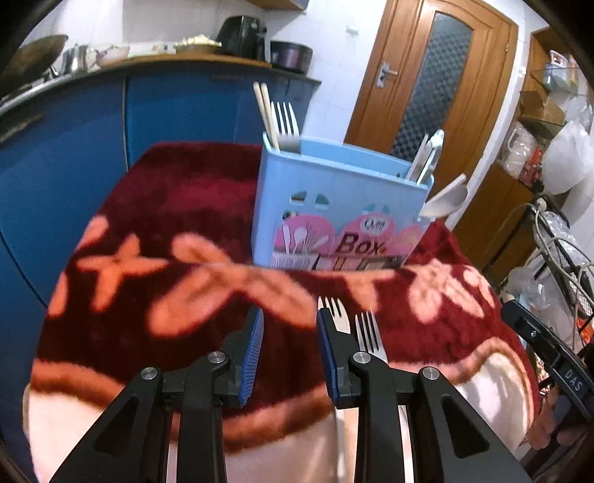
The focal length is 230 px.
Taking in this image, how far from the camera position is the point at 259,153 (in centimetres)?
41.0

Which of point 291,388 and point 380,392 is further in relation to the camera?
point 291,388

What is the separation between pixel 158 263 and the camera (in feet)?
0.592

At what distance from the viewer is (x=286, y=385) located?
137mm

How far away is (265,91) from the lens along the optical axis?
0.155 metres

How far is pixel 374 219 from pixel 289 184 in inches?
3.20

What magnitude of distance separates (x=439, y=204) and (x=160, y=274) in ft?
0.859

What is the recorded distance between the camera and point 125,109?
343mm

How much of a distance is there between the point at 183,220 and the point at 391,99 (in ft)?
4.659

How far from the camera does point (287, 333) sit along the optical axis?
0.165 m

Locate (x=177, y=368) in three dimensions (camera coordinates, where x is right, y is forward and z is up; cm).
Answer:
(-7.7, 12.6, -7.6)

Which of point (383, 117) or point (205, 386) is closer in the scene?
point (205, 386)

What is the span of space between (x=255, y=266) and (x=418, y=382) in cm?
17.4

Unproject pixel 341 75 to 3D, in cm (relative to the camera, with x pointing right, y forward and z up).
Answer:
(30.9, 108.7, 111.1)

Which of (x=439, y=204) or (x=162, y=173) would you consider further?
(x=162, y=173)

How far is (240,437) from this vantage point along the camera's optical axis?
0.343 ft

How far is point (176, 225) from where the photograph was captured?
0.760ft

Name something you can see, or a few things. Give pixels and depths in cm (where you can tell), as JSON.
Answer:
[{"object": "red blanket", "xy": [156, 208], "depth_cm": 23.6}, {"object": "pale fork", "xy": [336, 314]}, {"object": "upright fork", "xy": [286, 119], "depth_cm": 18.1}, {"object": "metal fork", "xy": [368, 333], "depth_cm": 17.4}]
